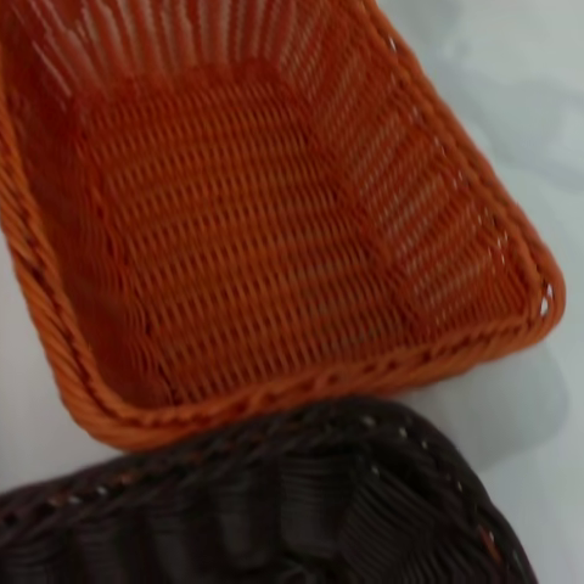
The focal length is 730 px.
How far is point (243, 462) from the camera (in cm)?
23.3
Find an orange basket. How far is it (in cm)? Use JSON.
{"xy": [254, 219], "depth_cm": 38.1}
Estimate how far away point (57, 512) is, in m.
0.21
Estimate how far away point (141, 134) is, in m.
0.40
